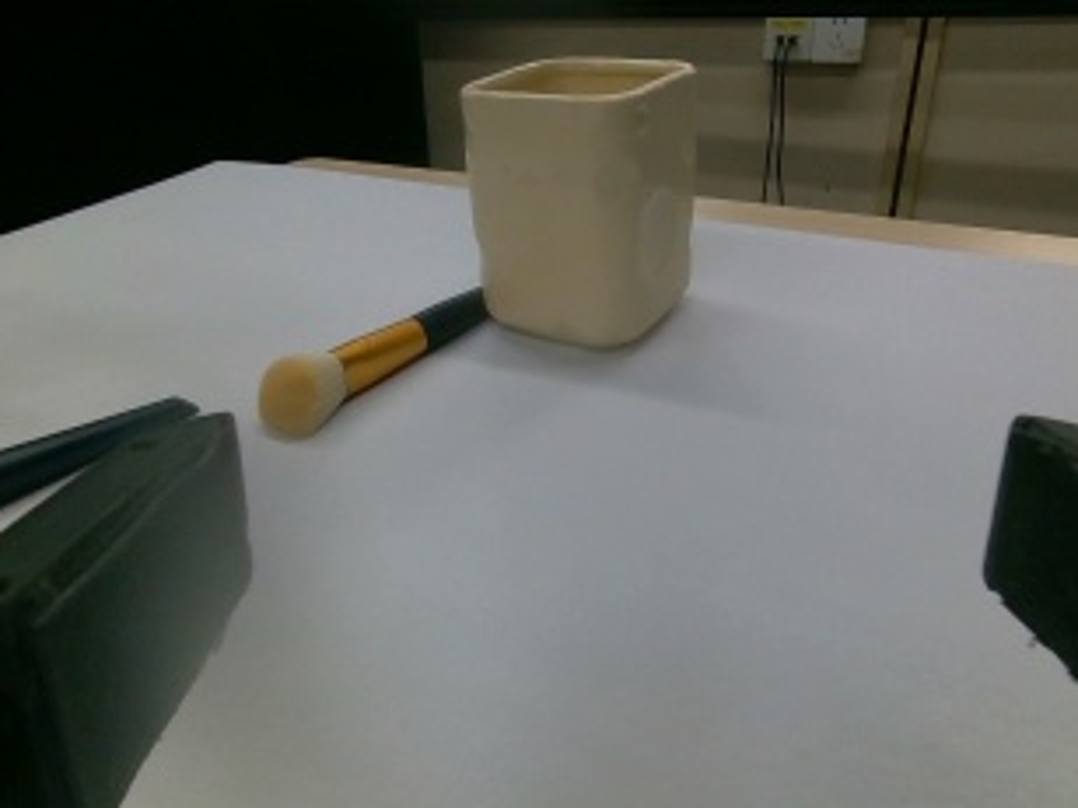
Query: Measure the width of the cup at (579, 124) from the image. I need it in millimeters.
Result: Close to 95 mm.
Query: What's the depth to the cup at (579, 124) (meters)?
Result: The depth is 0.280 m.
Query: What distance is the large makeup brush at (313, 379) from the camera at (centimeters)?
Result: Maybe 29.0 cm.
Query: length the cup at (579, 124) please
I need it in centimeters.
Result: I'd say 13.4 cm.
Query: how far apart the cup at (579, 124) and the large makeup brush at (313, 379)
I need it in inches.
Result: They're about 5.4 in apart.
